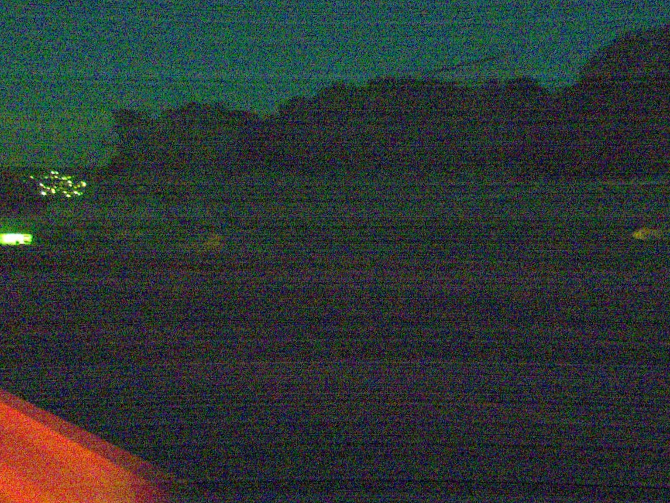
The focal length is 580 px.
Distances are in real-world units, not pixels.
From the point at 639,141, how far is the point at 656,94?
6.08 meters

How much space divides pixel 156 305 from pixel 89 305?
1405 millimetres

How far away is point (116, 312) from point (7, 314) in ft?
6.12

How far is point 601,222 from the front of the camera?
6205cm

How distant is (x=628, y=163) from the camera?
252ft

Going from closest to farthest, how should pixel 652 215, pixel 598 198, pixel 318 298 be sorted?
pixel 318 298, pixel 652 215, pixel 598 198

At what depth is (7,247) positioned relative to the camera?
26.9 m

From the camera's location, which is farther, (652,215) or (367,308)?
(652,215)

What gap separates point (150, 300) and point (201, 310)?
7.94 feet

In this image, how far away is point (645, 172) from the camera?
7571cm

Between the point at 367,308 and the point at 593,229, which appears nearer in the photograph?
the point at 367,308

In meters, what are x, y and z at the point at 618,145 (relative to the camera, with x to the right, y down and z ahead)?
(37.26, -13.53, 74.01)

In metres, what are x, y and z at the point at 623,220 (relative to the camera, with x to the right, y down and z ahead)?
(30.99, -3.25, 60.81)

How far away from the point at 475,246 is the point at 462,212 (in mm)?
8901

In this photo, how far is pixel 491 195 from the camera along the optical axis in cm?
7641

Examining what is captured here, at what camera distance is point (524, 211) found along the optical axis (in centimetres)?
7010

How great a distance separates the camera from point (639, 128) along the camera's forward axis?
72035mm

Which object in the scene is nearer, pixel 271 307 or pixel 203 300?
pixel 271 307

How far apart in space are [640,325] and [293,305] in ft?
20.7

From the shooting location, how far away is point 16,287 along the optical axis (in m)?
17.3

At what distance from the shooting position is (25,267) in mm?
25800

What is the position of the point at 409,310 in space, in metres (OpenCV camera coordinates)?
(1.33, 0.99, 10.22)

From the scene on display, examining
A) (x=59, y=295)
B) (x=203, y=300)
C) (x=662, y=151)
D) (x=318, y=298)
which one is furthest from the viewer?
(x=662, y=151)
